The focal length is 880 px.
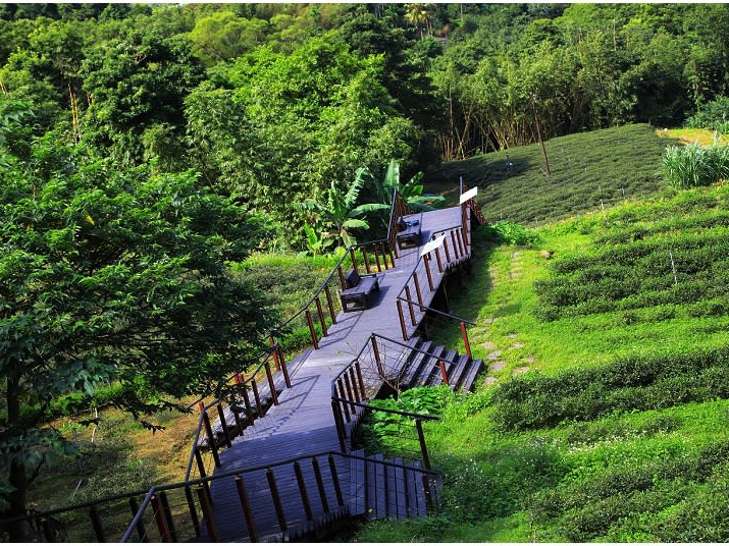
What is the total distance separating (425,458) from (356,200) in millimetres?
14962

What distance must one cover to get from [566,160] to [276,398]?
90.7 feet

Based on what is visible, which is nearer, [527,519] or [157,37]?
[527,519]

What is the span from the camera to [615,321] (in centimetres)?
1585

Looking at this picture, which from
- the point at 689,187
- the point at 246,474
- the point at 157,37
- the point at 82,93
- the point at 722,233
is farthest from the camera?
the point at 82,93

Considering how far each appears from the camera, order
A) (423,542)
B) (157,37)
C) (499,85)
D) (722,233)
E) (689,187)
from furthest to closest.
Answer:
(499,85)
(157,37)
(689,187)
(722,233)
(423,542)

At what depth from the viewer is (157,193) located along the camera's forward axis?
37.4 feet

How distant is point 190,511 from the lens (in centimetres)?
1116

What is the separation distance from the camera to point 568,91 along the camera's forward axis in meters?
50.3

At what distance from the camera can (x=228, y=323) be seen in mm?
11522

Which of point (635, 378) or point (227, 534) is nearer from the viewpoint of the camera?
point (227, 534)

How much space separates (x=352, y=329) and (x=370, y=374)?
2376 mm

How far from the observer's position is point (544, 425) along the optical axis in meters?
12.4

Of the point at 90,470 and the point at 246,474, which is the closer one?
the point at 246,474

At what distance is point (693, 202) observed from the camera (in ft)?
70.8

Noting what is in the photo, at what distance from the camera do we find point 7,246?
9468 mm

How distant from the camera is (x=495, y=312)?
60.2 feet

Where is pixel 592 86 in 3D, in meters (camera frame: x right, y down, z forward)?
(13.00, -10.65, 49.68)

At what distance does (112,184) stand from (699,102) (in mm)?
45152

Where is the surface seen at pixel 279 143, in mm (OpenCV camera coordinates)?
(-2666, -4098, 27670)

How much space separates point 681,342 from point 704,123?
35.3m

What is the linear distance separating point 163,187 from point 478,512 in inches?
223

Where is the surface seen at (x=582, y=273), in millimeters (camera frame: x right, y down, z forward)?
(4575, 11, 18305)
